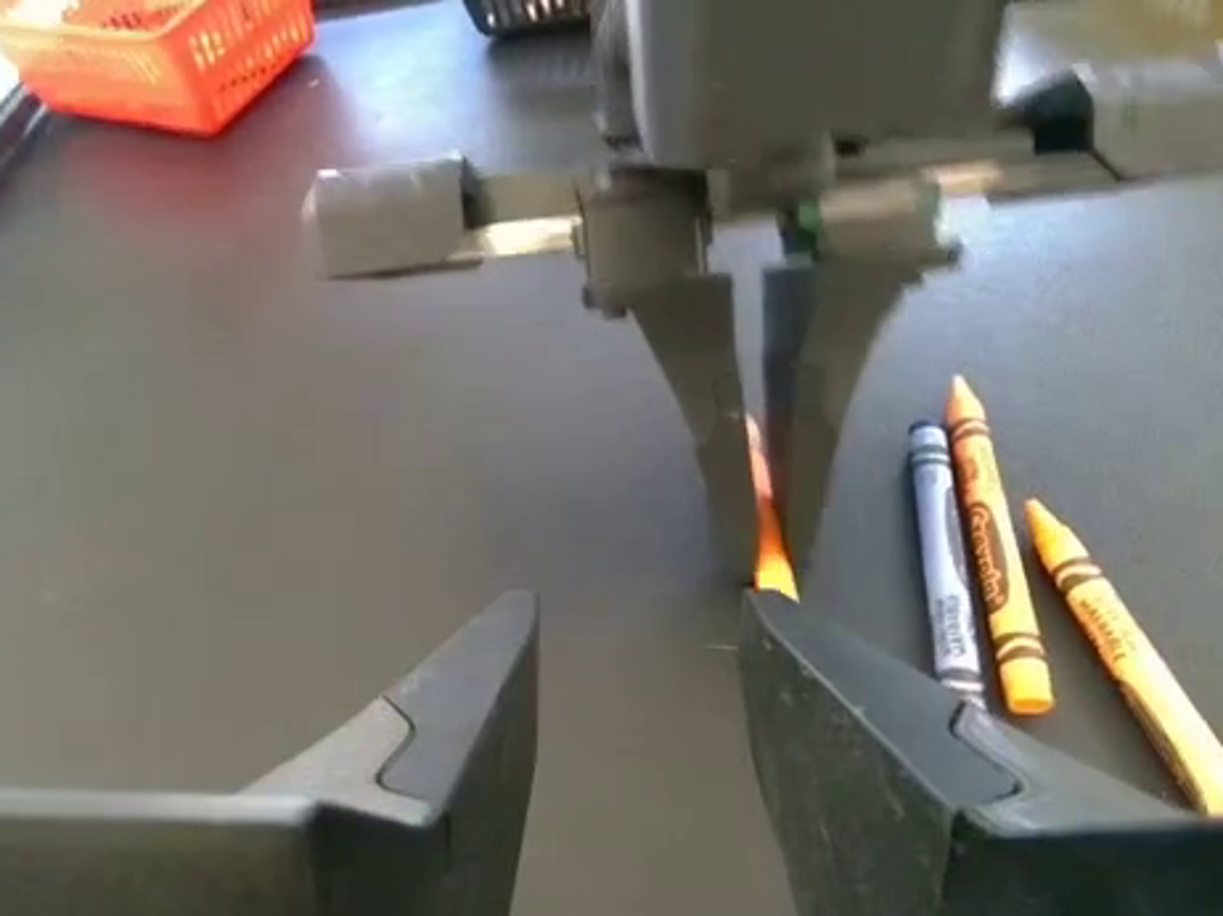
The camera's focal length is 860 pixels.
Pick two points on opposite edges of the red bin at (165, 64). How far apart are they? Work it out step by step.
True size ≈ 14.0 cm
Opposite edges: (17, 67), (287, 67)
Apparent size = 287 - 17 = 270 px
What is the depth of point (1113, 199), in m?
0.264
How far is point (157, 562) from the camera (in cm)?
25.0
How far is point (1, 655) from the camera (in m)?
0.240
